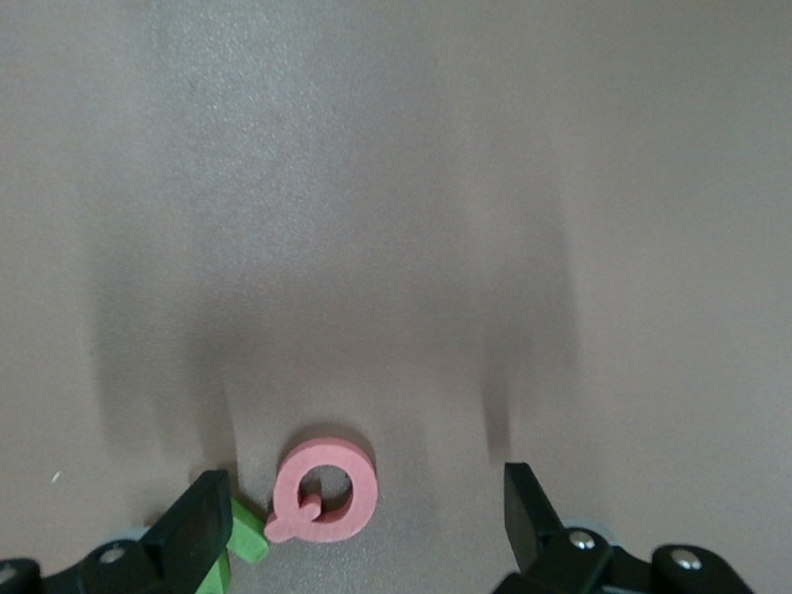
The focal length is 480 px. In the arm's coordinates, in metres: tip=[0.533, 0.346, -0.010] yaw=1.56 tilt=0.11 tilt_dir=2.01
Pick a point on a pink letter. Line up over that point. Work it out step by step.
Pink letter: pixel (298, 519)
Going straight down, the gripper lands at: (367, 473)
Gap right in the picture: about -0.022 m
Gap up in the picture: about -0.008 m
Picture right, in the arm's axes = (cos(yaw), sin(yaw)) = (cos(1.56), sin(1.56)) = (0.011, 1.000)
Picture up, in the arm's axes = (-sin(yaw), cos(yaw)) = (-1.000, 0.011)
Move = gap right * picture right + gap up * picture up = -0.022 * (0.011, 1.000) + (-0.008) * (-1.000, 0.011) = (0.008, -0.022) m
Target = tip + move = (0.533, 0.346) + (0.008, -0.022) = (0.541, 0.324) m
Distance to move = sqrt(0.008^2 + (-0.022)^2) = 0.023 m
Lined up before the move (within 0.02 m)? 0.023 >= 0.02, so no
